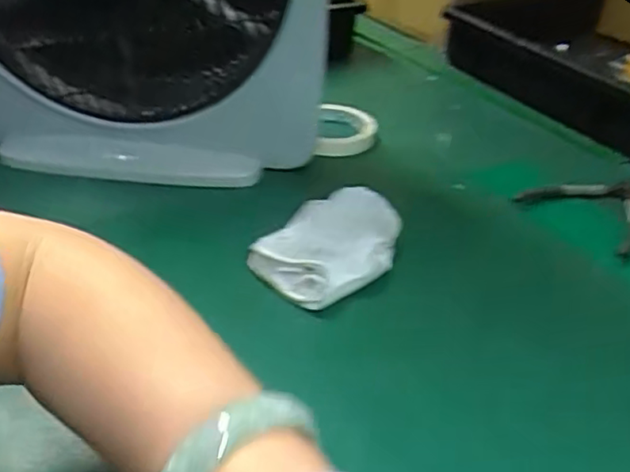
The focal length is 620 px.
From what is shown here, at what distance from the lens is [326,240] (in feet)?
1.60

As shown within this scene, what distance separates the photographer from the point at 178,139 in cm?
59.5

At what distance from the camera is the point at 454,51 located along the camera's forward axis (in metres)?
0.81

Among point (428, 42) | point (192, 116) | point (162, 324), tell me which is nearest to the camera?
point (162, 324)

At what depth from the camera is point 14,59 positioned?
1.807 feet

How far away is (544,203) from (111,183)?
0.41 meters

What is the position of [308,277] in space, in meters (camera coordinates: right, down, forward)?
(-0.005, 0.030, 0.450)

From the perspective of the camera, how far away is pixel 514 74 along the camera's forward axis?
2.536ft

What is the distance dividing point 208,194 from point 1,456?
0.990ft

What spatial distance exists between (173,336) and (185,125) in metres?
0.37

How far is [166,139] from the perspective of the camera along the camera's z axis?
0.59 m

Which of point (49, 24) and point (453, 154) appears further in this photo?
point (453, 154)

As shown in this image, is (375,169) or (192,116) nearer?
(192,116)

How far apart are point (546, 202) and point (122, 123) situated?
0.40 metres

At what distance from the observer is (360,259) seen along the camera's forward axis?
0.47m

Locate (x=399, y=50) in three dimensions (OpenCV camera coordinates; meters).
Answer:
(0.123, -0.270, 0.905)

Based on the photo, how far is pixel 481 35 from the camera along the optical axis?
73.9 centimetres

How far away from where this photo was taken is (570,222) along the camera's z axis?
1.817 ft

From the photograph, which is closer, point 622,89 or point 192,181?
point 192,181

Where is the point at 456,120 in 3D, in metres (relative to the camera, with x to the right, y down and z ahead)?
(0.168, -0.136, 0.740)

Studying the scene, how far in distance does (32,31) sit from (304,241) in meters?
0.35

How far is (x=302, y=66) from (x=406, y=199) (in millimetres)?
219

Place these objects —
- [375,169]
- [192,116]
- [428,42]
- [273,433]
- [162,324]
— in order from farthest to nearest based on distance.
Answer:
1. [428,42]
2. [375,169]
3. [192,116]
4. [162,324]
5. [273,433]
